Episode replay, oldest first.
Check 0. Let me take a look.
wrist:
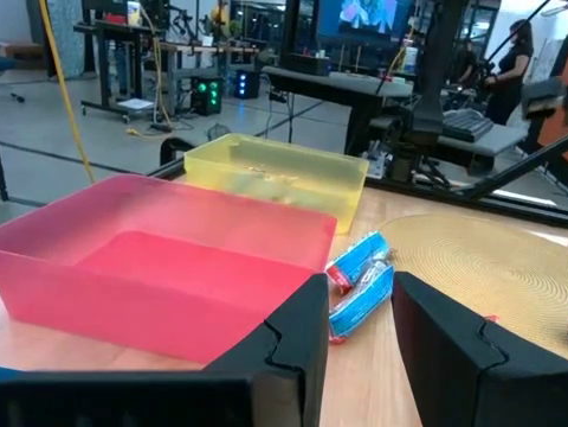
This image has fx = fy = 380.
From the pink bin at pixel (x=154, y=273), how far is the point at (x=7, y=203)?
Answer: They're about 219.1cm apart.
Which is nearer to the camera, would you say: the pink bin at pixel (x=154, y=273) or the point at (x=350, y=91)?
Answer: The pink bin at pixel (x=154, y=273) is the nearer one.
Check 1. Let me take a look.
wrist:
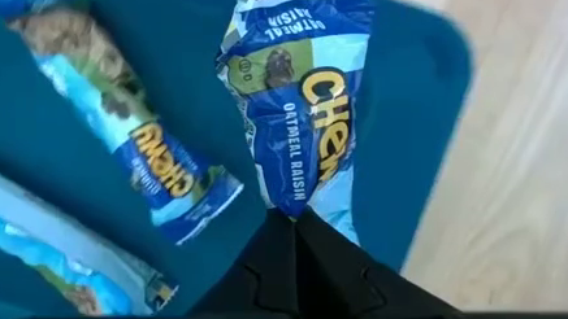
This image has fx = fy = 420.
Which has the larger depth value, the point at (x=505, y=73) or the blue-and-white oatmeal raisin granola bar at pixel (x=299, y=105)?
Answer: My answer is the point at (x=505, y=73).
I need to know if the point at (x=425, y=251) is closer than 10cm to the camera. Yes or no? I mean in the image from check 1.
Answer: No
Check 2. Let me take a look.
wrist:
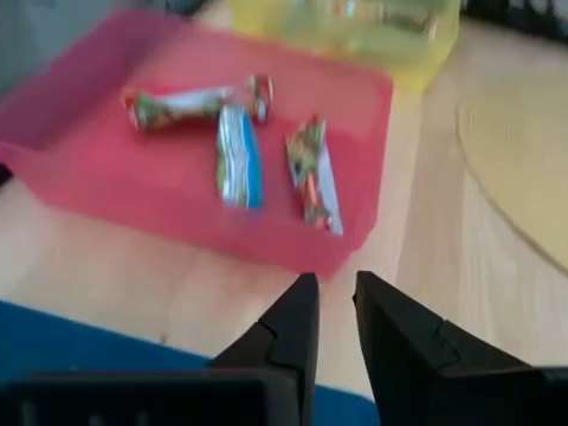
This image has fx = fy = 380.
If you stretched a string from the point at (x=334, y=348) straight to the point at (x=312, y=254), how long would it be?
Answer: roughly 6.2cm
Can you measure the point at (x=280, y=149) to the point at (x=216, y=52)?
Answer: About 10.4cm.
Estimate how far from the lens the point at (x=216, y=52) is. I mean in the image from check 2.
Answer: Approximately 34.9cm.
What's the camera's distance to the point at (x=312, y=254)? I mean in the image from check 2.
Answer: The depth is 24.4cm.
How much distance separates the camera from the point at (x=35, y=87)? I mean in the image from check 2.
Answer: Looks like 27.8cm.
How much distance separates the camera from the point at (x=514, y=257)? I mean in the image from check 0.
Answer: Roughly 50.1cm from the viewpoint.
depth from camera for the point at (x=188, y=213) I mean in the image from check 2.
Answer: About 24.1cm.
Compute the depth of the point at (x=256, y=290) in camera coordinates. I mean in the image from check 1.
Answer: 6.5cm.
